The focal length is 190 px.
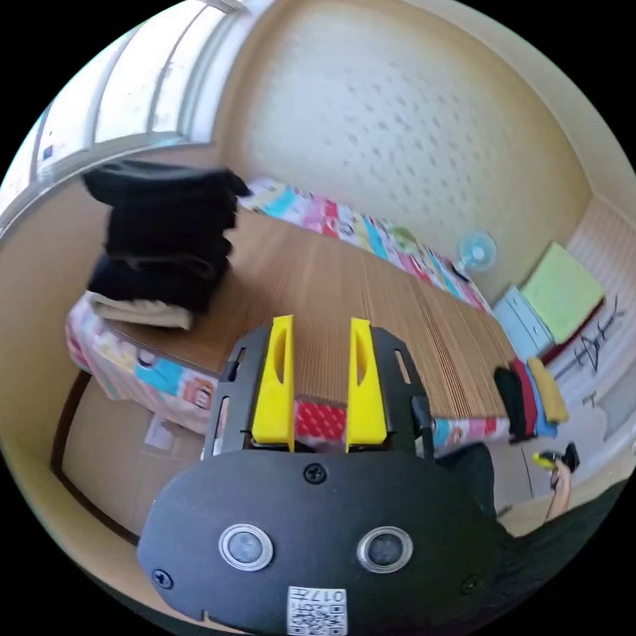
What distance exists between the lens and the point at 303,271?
0.651m

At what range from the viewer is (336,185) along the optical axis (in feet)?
4.513

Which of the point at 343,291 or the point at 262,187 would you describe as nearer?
the point at 343,291

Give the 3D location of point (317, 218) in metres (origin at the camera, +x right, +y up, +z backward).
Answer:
(-0.008, 0.580, -1.059)

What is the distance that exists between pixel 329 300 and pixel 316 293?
0.143ft

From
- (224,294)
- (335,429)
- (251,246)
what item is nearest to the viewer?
(335,429)

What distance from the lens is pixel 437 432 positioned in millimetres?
386

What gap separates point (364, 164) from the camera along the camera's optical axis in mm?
1233

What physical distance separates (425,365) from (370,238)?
0.878 metres

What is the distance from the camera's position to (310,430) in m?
0.317

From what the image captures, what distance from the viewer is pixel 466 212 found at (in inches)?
51.40

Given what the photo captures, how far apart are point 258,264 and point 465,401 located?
2.657ft

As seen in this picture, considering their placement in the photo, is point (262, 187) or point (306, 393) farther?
point (262, 187)

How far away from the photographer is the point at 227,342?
386 millimetres

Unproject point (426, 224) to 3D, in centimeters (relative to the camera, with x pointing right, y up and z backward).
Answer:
(97.0, 85.1, -147.2)

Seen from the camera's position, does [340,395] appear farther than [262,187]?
No

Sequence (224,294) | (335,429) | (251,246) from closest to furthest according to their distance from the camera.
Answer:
(335,429)
(224,294)
(251,246)

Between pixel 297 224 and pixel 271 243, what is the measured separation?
279 mm

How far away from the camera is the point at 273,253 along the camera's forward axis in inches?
26.33

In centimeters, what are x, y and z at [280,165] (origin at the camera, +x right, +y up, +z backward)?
(-32.1, 124.1, -129.8)

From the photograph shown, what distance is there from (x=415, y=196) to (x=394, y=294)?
3.944ft

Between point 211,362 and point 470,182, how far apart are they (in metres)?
2.130

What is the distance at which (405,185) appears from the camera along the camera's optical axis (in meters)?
1.287
